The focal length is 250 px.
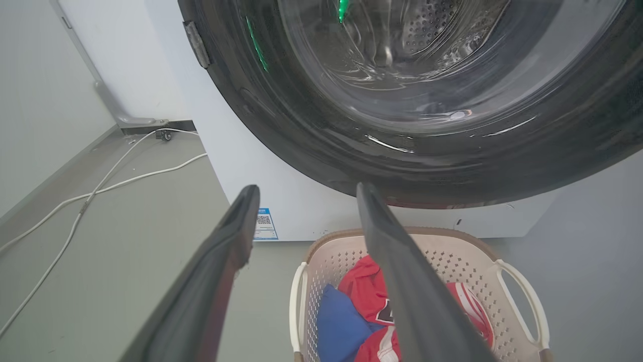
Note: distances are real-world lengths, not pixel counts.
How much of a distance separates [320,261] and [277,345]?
0.17 meters

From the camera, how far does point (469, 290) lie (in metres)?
0.39

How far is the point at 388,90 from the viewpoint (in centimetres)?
35.4

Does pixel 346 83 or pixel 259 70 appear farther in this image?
pixel 346 83

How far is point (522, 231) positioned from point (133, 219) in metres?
0.99

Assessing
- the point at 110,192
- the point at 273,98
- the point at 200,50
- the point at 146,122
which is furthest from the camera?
the point at 146,122

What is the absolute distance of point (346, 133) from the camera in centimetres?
33.2

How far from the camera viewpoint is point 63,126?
0.79 m

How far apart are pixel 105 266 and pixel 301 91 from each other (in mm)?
668

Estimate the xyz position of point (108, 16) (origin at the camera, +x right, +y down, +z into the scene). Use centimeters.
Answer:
(-70.7, -53.3, 77.7)

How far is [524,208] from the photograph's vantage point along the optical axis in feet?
1.48

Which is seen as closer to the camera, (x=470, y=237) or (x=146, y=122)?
(x=470, y=237)

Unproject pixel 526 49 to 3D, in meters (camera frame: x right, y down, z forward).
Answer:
(0.255, -0.155, 0.287)

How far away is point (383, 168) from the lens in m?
0.35

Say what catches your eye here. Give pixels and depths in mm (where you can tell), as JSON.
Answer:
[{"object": "blue label", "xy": [265, 224], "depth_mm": 513}, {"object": "clear glass bowl", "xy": [392, 66]}]

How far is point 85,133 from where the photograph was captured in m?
0.88

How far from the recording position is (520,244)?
1.748 feet

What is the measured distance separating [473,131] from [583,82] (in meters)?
0.12
